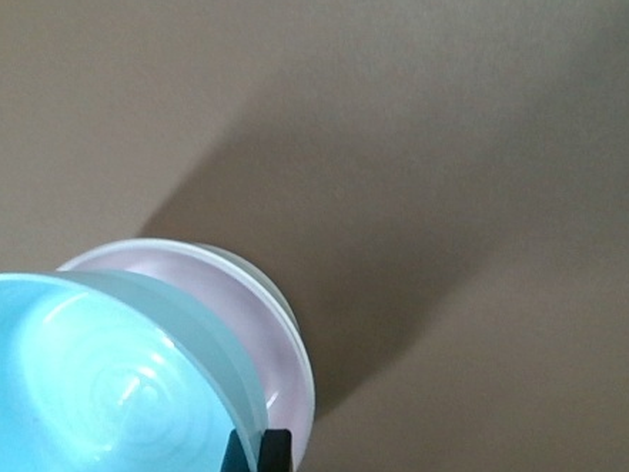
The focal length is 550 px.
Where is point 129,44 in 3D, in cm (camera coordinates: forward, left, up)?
(22.4, 7.5, 7.8)

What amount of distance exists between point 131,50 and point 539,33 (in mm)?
157

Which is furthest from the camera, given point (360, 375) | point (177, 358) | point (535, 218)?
point (360, 375)

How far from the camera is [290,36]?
0.711 feet

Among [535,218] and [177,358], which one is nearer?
[177,358]

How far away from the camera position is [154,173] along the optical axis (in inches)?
9.14

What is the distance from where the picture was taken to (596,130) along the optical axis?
8.24 inches

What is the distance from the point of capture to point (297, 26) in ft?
0.708

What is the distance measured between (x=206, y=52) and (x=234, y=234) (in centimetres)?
7.4

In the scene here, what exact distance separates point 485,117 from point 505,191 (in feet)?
0.097

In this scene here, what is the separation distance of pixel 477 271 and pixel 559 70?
0.081 metres

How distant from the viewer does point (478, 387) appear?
0.234m

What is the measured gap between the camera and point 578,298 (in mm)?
222

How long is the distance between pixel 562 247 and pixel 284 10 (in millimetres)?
142

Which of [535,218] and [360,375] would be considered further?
[360,375]

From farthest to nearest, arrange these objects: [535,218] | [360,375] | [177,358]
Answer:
[360,375], [535,218], [177,358]

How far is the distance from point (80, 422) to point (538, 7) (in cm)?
22.3

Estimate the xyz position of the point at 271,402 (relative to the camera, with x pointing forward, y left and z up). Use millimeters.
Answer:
(224, 18, -69)

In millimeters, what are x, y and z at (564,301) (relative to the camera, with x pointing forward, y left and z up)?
(222, -100, -26)

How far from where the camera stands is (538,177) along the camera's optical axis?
0.215 metres

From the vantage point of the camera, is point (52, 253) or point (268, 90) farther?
point (52, 253)

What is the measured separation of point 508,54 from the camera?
208mm

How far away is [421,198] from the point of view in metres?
0.222
